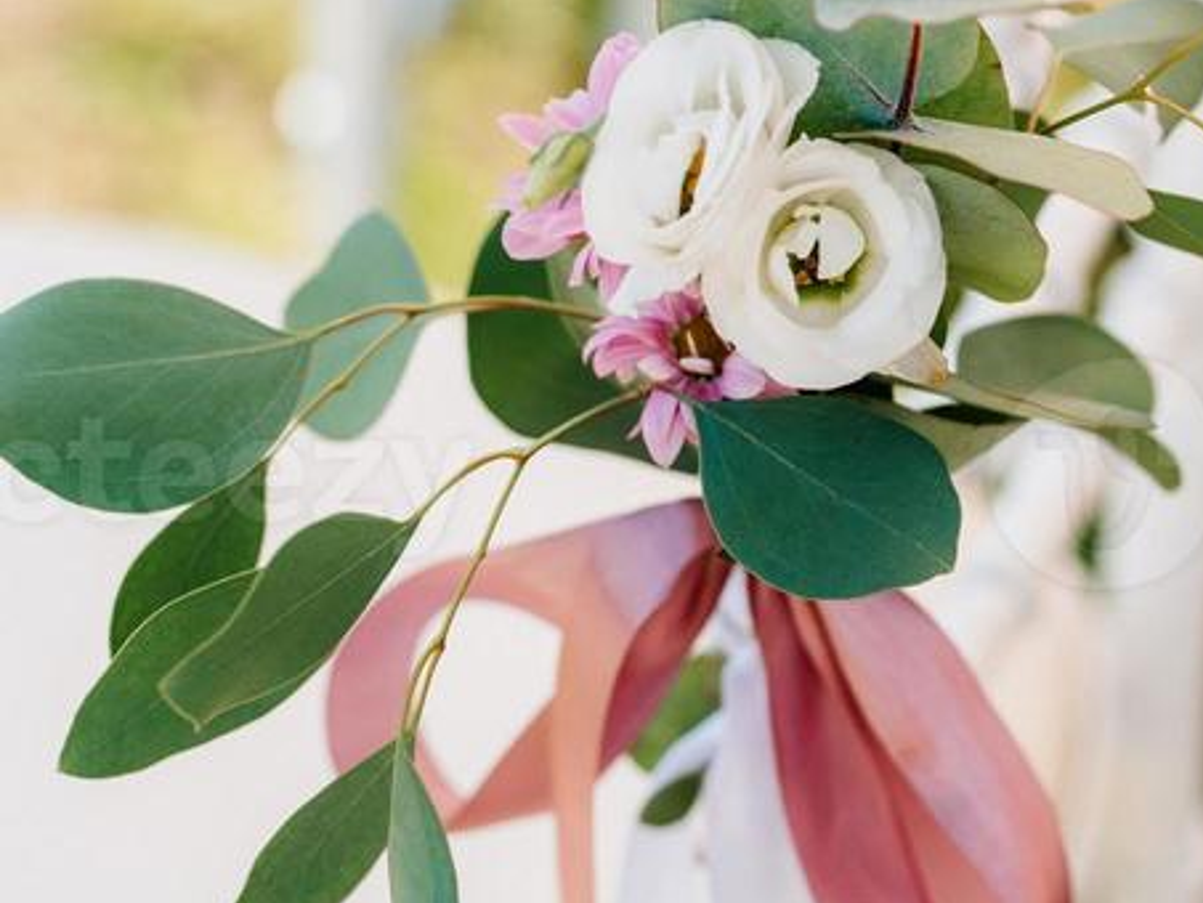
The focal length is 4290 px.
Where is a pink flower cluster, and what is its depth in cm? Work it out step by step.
Location: (662, 322)
Edge pixels: (545, 110), (694, 439)
Size in pixels = √((694 − 545)² + (439 − 110)²) = 361 px
Real size ≈ 7.5 cm
Depth = focal length × real size / size in pixels = 4290 × 7.5 / 361 = 89.1 cm
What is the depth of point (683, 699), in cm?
101.7
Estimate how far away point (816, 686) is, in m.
0.990
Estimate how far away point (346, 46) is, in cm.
176.5
